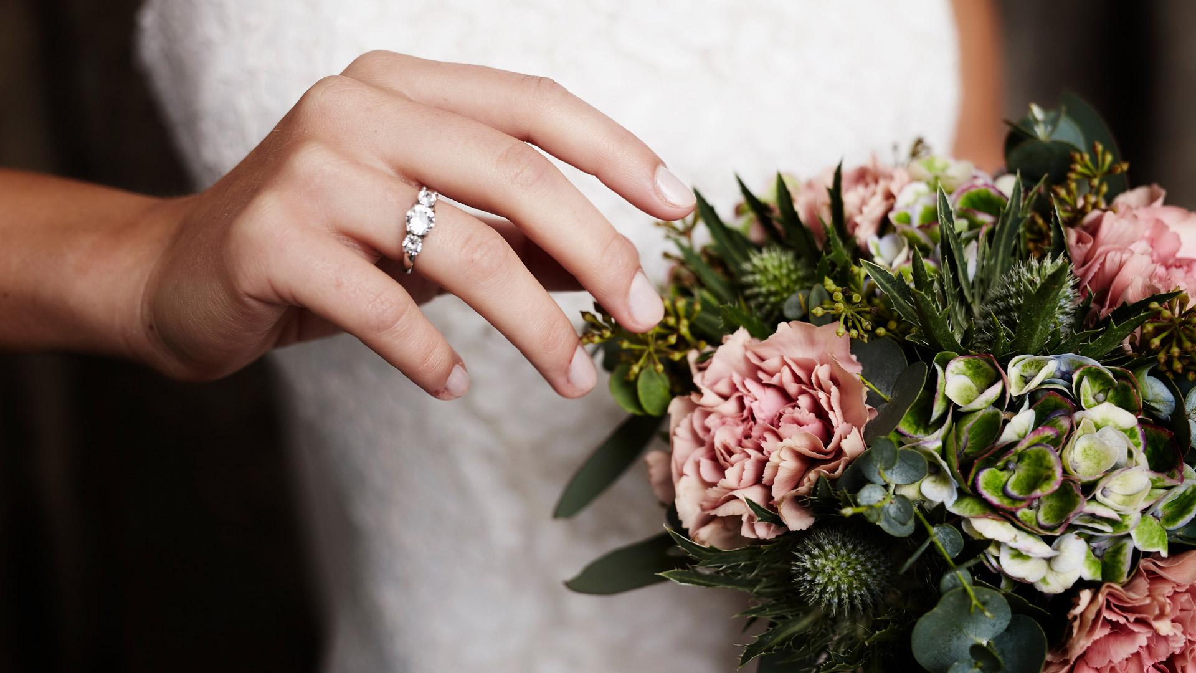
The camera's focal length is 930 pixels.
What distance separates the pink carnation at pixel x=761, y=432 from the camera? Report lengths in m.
Roughly 0.247 m.
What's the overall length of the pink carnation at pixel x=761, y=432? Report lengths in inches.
Estimated 2.6 in.
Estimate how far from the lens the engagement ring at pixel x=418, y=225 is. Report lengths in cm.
Estimated at 25.4 cm.
